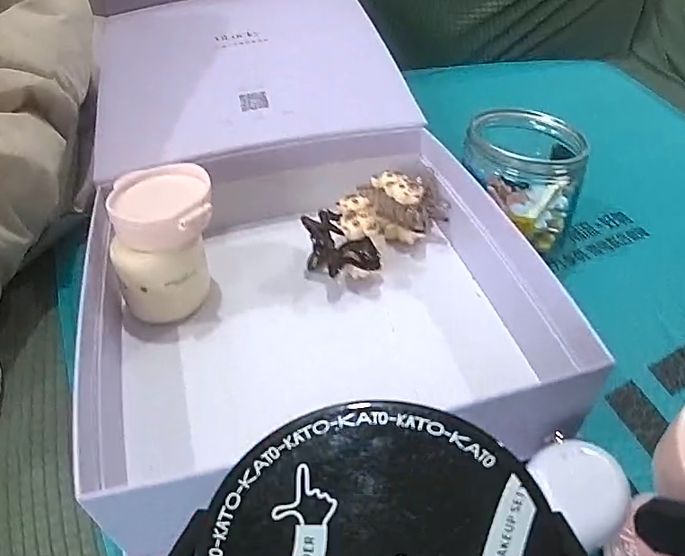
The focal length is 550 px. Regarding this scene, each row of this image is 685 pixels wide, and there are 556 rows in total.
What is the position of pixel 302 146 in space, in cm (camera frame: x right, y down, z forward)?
(-2.6, -8.6, 35.3)

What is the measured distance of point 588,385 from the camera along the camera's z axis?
21.2 centimetres

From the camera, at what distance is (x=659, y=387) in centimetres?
27.1

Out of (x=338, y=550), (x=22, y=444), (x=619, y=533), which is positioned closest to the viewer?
(x=338, y=550)

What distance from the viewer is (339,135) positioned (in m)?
0.36

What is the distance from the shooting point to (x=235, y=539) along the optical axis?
3.42 inches

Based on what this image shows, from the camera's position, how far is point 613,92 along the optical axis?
0.55 metres

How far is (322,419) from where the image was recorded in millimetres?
101

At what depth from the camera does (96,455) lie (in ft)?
0.65

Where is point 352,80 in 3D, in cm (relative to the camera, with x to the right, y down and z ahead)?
(0.5, -14.5, 38.6)

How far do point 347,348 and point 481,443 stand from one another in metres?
0.20

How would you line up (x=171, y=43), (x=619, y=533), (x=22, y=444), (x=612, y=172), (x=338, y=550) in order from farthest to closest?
(x=612, y=172) → (x=171, y=43) → (x=22, y=444) → (x=619, y=533) → (x=338, y=550)

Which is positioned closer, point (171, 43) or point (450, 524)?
point (450, 524)

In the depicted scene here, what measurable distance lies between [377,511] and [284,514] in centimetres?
1.6

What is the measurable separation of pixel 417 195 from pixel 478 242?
46 millimetres

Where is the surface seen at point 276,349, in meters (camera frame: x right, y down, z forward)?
(-0.035, 0.037, 0.291)

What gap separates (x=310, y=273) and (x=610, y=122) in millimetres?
367

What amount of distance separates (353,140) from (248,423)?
0.650 ft

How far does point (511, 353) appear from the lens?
28.6 cm

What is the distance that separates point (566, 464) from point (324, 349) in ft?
0.46

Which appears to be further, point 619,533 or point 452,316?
point 452,316

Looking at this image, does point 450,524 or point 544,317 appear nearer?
point 450,524

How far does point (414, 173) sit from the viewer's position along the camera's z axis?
38.5cm
